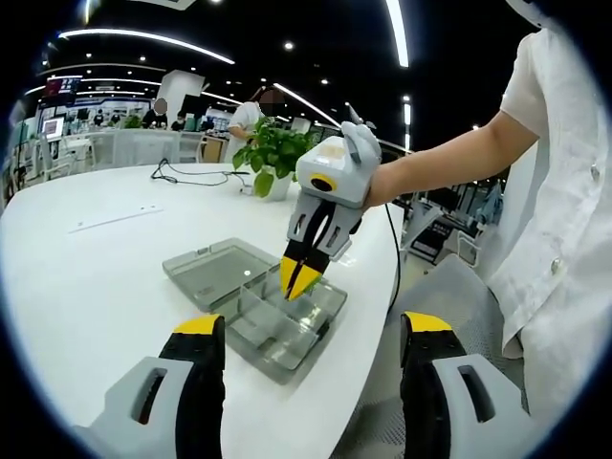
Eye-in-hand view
| farther from camera (the spot at pixel 336,177 vs the box at 216,273) | box at 216,273 |
| the spot at pixel 357,365 camera distance (meters) | 0.216 |
| depth of the spot at pixel 185,329 (meters) | 0.070 |
| the box at 216,273–the spot at pixel 336,177 distance (meters) | 0.220 |
| nearer the camera, the spot at pixel 403,172 or the spot at pixel 276,154 | spot at pixel 403,172 |
| deeper of the spot at pixel 190,117 and the spot at pixel 159,321 | spot at pixel 190,117 |
